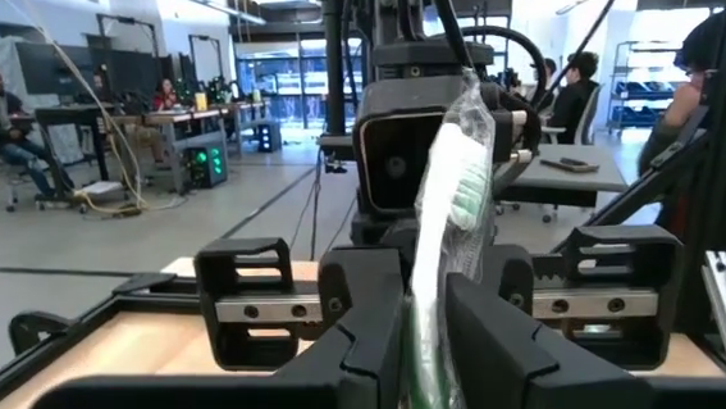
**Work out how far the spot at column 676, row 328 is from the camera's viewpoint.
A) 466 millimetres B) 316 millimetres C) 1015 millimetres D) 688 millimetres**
A

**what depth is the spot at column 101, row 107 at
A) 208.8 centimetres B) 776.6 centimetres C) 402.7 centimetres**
C

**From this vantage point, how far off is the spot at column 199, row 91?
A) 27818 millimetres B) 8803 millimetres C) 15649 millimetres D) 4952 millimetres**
D

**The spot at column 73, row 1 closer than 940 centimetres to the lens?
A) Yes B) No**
A

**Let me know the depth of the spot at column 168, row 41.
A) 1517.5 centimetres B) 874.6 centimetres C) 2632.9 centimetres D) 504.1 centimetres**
D

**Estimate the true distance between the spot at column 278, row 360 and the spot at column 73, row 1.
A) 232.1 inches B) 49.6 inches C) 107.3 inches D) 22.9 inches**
A

